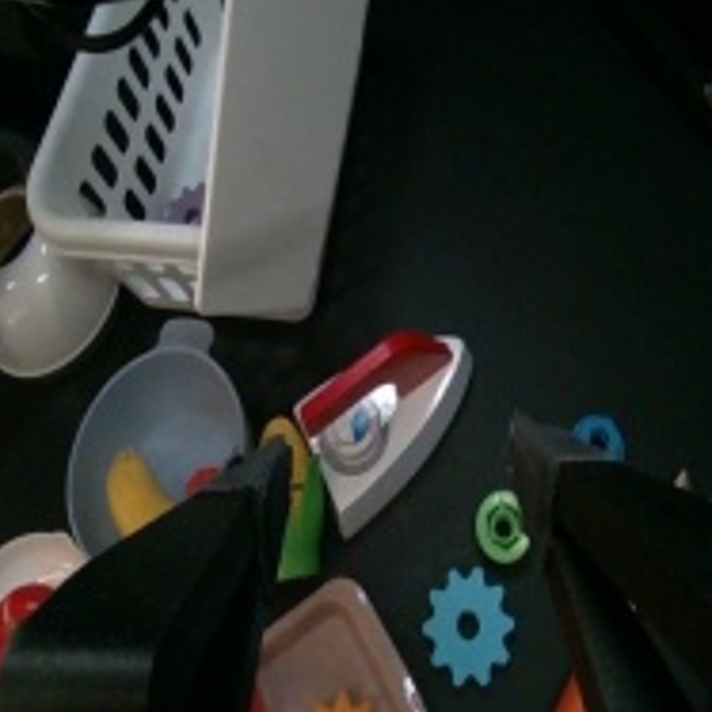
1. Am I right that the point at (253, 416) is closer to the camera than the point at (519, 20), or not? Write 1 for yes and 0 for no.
1
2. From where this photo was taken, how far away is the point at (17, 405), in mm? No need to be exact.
436 mm
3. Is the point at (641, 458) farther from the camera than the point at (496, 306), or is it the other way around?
The point at (496, 306)
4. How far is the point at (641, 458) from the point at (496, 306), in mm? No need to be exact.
113 mm
